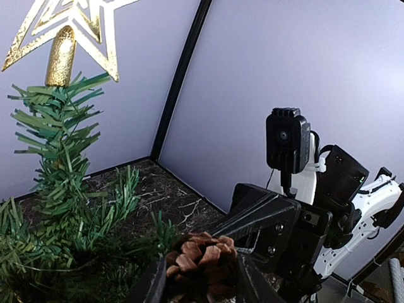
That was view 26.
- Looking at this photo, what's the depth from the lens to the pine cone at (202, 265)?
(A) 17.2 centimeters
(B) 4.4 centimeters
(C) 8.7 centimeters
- C
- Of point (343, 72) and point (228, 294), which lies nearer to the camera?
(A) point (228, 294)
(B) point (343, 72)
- A
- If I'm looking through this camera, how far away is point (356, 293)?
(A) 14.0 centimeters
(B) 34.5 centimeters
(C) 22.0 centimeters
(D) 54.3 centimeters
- D
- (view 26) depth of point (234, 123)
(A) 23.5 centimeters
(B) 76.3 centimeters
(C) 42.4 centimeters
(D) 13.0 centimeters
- B
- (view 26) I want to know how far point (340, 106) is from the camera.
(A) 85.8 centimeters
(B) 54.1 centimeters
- B
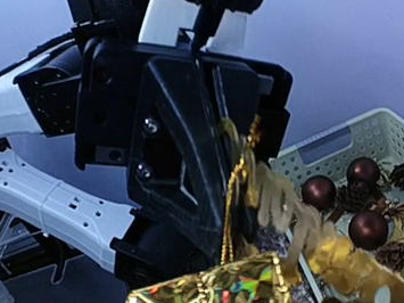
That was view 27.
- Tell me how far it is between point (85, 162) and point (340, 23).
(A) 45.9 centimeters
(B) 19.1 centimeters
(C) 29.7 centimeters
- A
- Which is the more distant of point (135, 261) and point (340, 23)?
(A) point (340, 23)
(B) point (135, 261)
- A
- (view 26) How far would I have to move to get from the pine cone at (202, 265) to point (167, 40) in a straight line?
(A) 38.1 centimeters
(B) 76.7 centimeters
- B
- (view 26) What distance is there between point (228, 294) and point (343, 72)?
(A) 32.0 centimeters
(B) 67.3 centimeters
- B
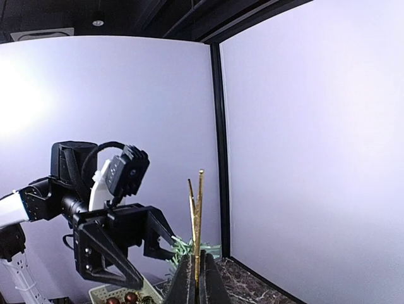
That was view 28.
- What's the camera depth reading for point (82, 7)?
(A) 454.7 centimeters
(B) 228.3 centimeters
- B
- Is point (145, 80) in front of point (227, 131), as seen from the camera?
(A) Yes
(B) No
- A
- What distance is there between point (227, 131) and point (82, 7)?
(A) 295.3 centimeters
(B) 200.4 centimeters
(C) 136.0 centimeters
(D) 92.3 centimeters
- A
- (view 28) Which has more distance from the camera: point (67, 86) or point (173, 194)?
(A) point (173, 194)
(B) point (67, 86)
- A
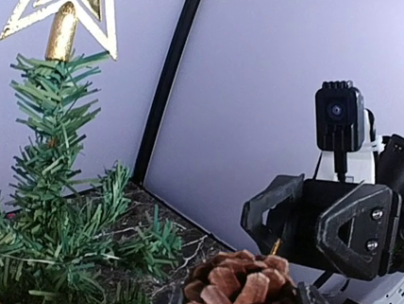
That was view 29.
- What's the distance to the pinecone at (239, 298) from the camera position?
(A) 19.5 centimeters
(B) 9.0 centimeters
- B
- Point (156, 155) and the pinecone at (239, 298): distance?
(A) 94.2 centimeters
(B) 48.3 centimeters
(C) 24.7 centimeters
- A
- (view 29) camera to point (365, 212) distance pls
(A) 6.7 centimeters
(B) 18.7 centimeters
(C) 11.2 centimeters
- B
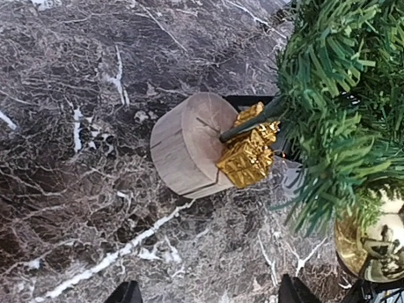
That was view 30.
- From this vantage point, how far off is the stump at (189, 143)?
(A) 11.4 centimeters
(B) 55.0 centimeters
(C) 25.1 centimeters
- C
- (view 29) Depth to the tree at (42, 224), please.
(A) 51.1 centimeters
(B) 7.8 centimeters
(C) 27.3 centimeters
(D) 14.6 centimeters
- D
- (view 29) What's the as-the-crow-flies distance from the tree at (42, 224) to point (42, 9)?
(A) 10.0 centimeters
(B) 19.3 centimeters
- A
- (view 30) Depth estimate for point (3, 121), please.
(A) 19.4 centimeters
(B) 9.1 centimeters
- A
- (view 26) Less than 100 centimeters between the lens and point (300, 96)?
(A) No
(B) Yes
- B
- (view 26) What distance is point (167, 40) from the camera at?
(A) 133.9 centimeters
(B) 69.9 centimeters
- B
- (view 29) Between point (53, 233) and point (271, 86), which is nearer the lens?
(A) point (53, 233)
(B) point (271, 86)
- A
